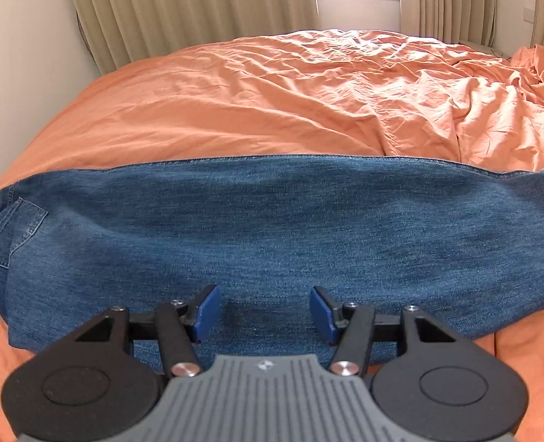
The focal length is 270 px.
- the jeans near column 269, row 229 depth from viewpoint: 0.255m
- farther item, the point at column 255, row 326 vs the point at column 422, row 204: the point at column 422, row 204
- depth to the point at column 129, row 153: 0.378m
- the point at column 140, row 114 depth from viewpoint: 0.477m
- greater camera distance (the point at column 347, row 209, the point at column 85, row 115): the point at column 85, row 115
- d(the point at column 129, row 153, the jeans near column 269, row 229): 0.278m
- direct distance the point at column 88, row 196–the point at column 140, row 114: 0.233m
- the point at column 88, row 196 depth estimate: 0.329m
